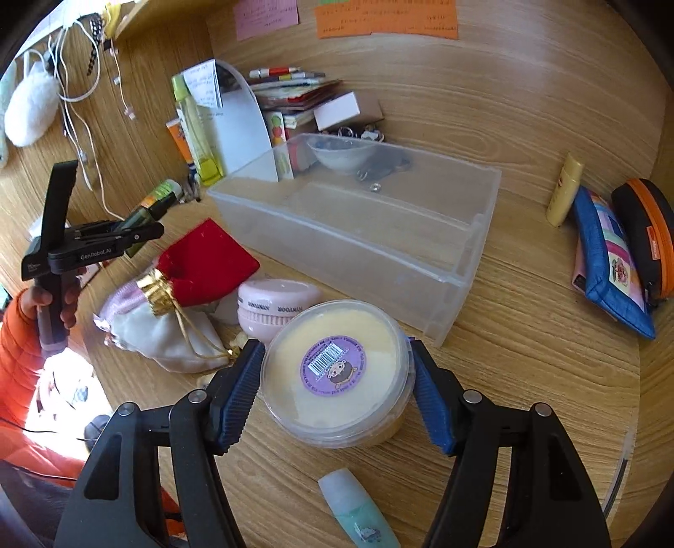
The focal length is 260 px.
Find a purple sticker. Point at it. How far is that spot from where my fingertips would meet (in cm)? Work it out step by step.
Where the fingertips would meet: pixel (335, 351), depth ≈ 12.9 cm
Purple sticker: pixel (333, 366), depth ≈ 10.6 cm
Ahead = object depth − fingertip depth = 10.6 − 12.9 = -2.3 cm
Right of the fingertips ≈ -0.1 cm
Down from the fingertips ≈ 0.0 cm
Distance = √(ahead² + right² + down²) = √((-2.3)² + (-0.1)² + 0.0²) = 2.3 cm
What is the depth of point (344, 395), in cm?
9.5
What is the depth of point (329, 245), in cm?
18.1
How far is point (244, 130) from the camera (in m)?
0.328
